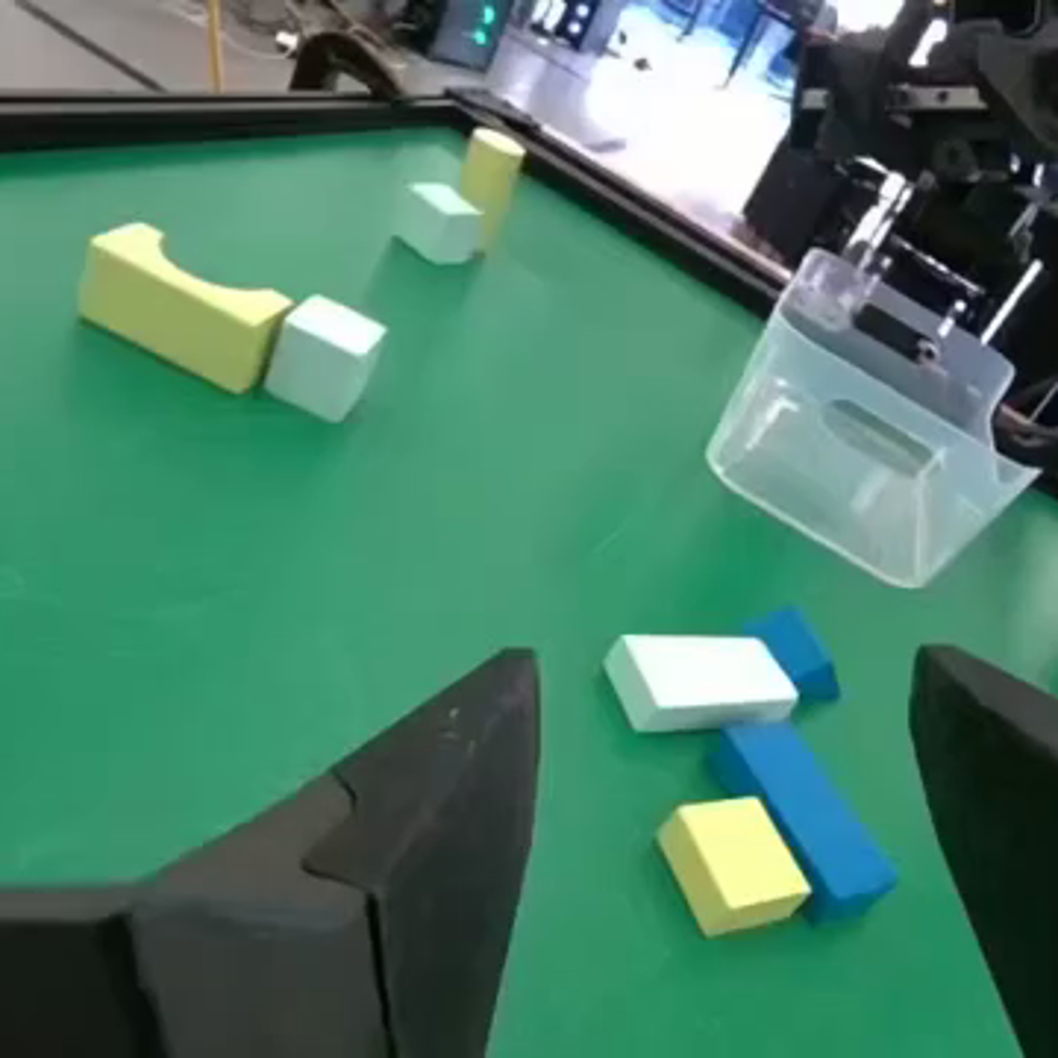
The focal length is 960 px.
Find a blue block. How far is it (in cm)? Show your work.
Pixel: (765, 765)
Edge pixels: (734, 726), (863, 909)
Apparent span = √((863 - 734)² + (909 - 726)²) = 224 px
Real span ≈ 6.3 cm
Distance = focal length · real span / apparent span = 960 · 6.3 / 224 = 27.0 cm
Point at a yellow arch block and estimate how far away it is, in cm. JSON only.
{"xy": [204, 324], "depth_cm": 32.1}
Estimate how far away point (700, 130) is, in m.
4.713
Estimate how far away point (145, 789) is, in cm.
20.8
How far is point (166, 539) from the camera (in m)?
0.267
